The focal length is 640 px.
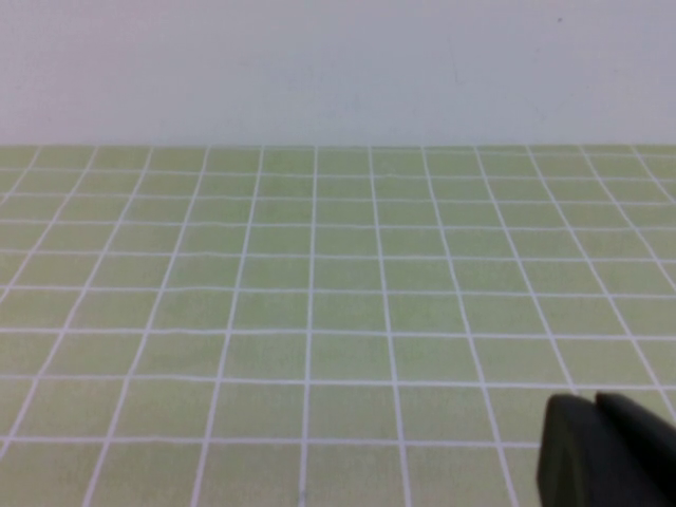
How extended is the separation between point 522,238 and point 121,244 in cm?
29.9

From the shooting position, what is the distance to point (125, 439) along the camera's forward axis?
0.315 metres

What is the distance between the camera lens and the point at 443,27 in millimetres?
556

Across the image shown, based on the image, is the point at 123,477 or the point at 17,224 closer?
the point at 123,477

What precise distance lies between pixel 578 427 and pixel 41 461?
0.275 meters

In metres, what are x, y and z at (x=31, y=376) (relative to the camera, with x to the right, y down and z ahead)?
(-0.164, 0.059, 0.348)

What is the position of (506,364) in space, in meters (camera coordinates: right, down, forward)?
(0.100, 0.058, 0.379)

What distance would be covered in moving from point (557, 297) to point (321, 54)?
0.294 m

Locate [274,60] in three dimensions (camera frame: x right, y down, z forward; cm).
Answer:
(-5.5, -18.2, 56.7)

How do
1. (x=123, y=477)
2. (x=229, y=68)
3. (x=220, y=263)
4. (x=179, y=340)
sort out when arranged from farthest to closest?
1. (x=229, y=68)
2. (x=220, y=263)
3. (x=179, y=340)
4. (x=123, y=477)

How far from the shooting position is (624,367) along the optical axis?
1.262 feet

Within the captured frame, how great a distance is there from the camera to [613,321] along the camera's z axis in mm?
418

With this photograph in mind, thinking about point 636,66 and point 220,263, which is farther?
point 636,66

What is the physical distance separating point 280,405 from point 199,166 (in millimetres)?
295

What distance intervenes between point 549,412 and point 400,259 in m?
0.351

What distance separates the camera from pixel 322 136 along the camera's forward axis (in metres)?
0.613

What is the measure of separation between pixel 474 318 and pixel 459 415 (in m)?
0.086

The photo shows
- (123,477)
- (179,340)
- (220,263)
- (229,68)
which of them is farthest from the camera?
(229,68)

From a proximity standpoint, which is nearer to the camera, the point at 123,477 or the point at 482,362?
the point at 123,477

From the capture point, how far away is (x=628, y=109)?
0.613 m

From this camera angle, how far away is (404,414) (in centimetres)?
34.2

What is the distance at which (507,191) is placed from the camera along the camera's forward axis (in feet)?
1.803

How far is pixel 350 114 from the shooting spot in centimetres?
60.1
